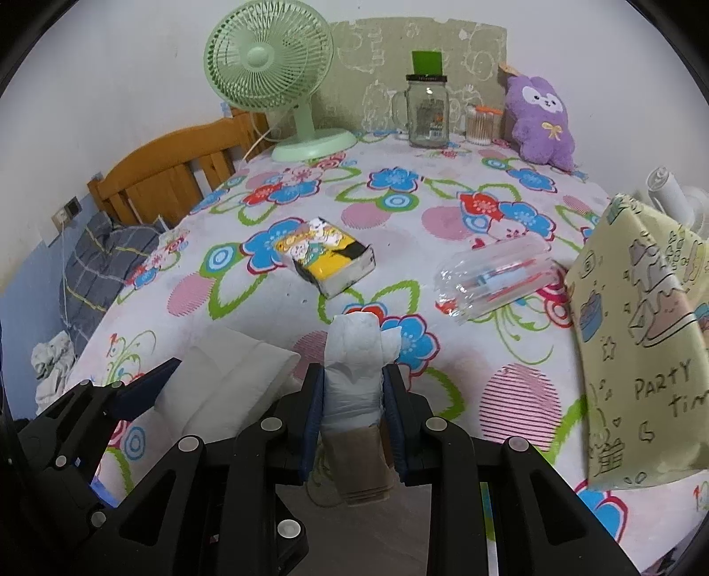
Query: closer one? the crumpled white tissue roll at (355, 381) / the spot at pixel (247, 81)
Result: Pretty sure it's the crumpled white tissue roll at (355, 381).
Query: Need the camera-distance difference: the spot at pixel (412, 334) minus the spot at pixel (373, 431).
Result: Roughly 0.071 m.
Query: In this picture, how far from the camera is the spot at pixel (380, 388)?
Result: The spot at pixel (380, 388) sits about 0.114 m away.
